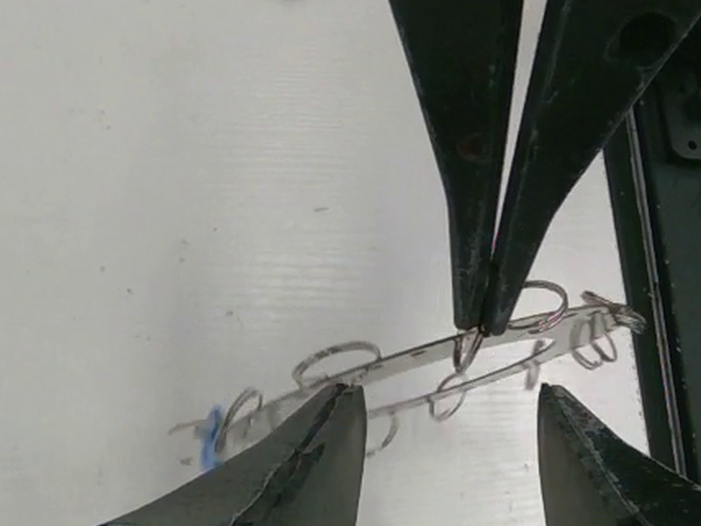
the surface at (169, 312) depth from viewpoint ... 35.6 cm.
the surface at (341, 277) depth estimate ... 37.2 cm.
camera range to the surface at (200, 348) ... 35.1 cm.
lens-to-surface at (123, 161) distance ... 38.2 cm.
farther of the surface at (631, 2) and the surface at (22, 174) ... The surface at (22, 174).
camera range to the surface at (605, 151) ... 42.4 cm.
